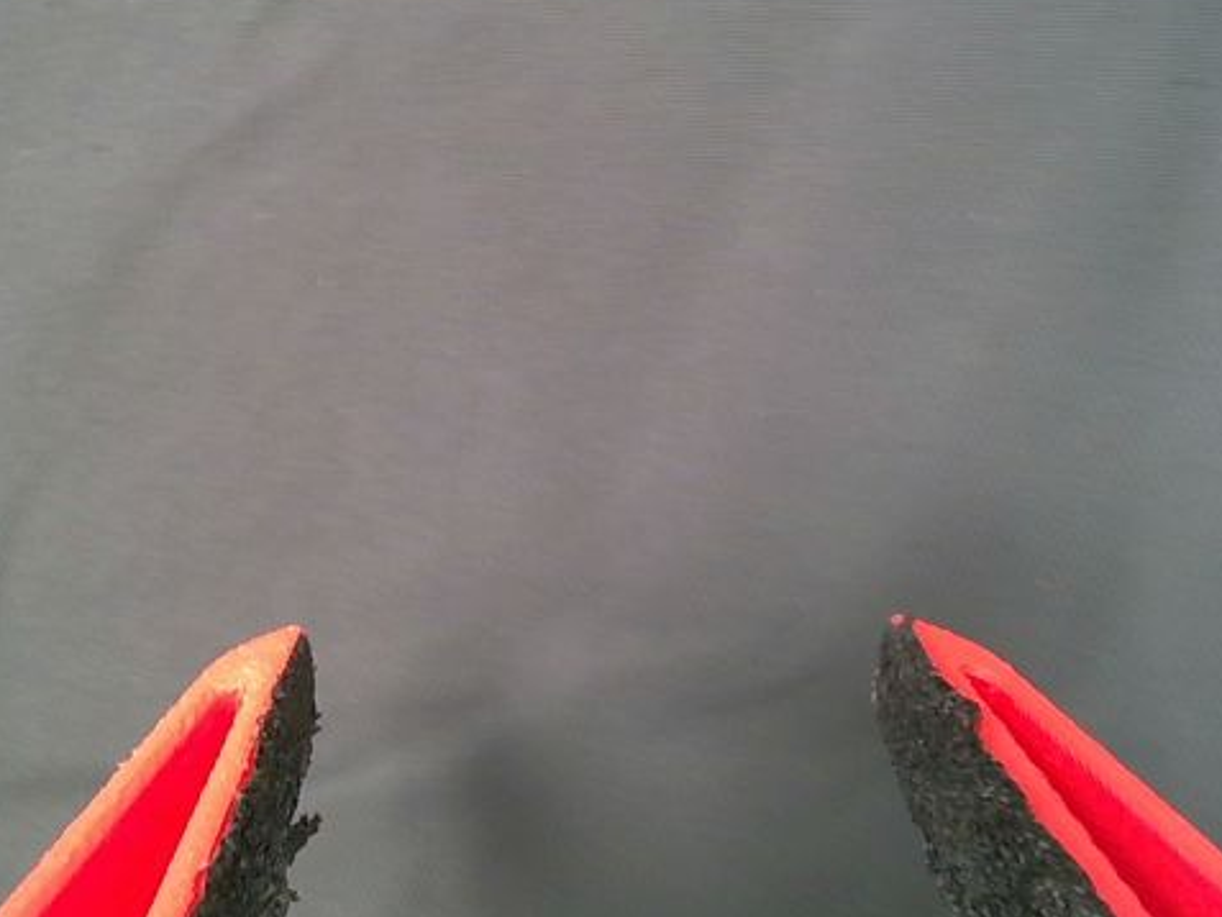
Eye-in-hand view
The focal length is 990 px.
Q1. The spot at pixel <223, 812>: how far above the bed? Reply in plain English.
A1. Its height is 0.072 m.

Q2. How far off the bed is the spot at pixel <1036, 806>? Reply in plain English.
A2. Its height is 0.066 m.

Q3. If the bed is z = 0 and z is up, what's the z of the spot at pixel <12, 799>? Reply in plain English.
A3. It's 0.000 m up.

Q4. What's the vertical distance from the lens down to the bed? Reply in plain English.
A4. It's 0.140 m up.

